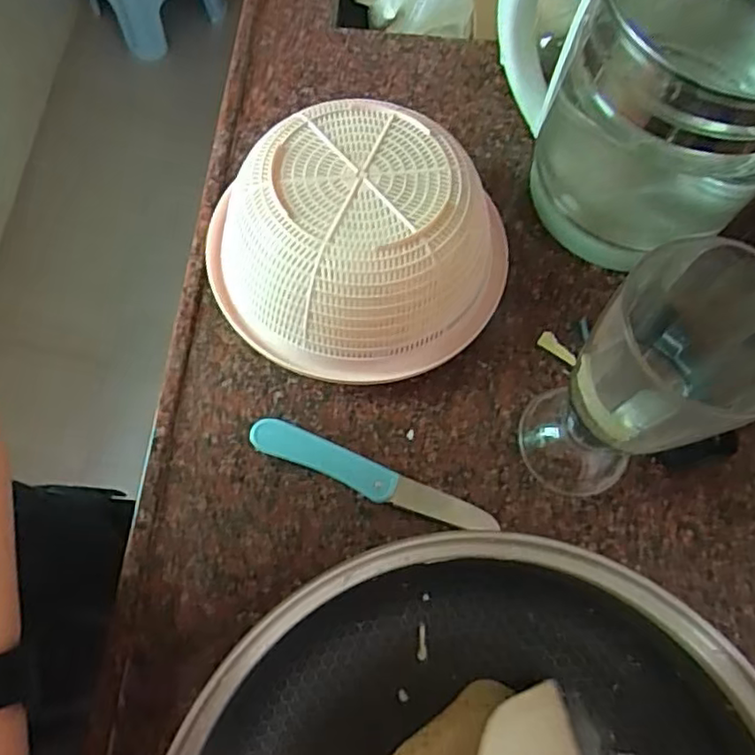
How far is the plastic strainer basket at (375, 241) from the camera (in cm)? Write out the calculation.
Edges: (204, 252), (509, 252)
Actual size parallel to the image plane ≈ 20.1 cm
Size in pixels = 509 - 204 = 305 px
Focal length ≈ 640 px
Depth = focal length × actual size / size in pixels = 640 × 20.1 / 305 = 42.2 cm
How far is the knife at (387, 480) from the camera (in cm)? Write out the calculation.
Edges: (252, 424), (497, 531)
Actual size parallel to the image plane ≈ 17.3 cm
Size in pixels = √((497 - 252)² + (531 - 424)²) = 267 px
Depth = focal length × actual size / size in pixels = 640 × 17.3 / 267 = 41.5 cm
